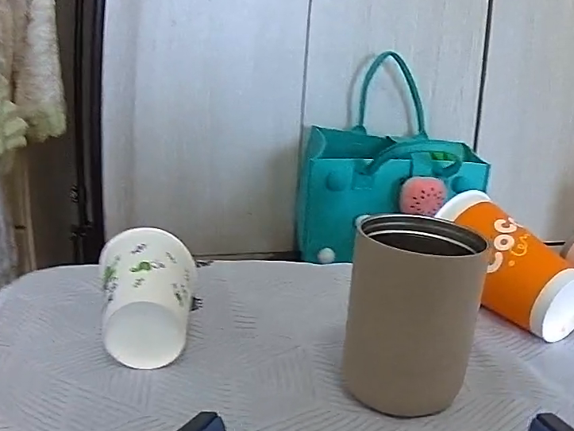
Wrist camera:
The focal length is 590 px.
A horizontal scan of the image sees the orange cup located at (533, 285) before the tan cup located at (418, 271). At which edge, right or left, does the scan finish? left
Taking x to grow rightward, would the offset dx = x_centre - x_object for the tan cup located at (418, 271) be negative or positive? negative
